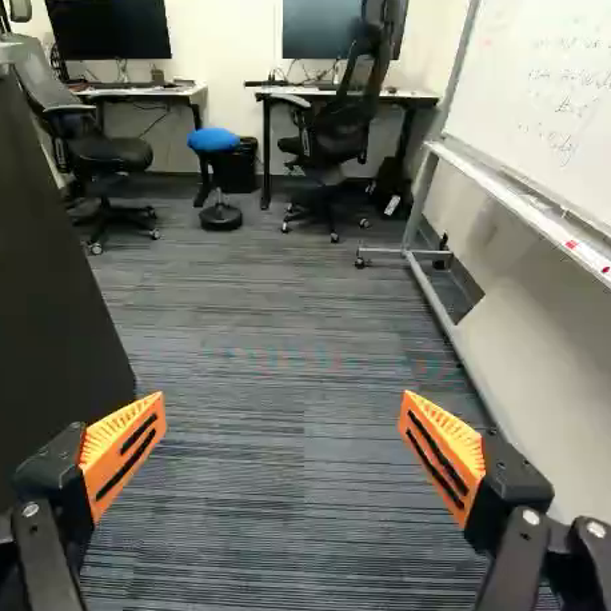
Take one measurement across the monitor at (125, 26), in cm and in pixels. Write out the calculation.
True span ≈ 79.3 cm
Edge pixels: (54, 28), (167, 26)
Span in the image = sqrt((167 - 54)^2 + (28 - 26)^2) = 113 px
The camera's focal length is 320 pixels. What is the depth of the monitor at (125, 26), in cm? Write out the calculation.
Distance = focal length * true span / span in the image = 320 * 79.3 / 113 = 224.6 cm
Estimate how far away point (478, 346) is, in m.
1.292
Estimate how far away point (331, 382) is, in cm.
127.6
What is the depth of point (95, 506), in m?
0.126
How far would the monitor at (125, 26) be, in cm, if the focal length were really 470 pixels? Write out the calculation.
Distance = focal length * true span / span in the image = 470 * 79.3 / 113 = 329.8 cm
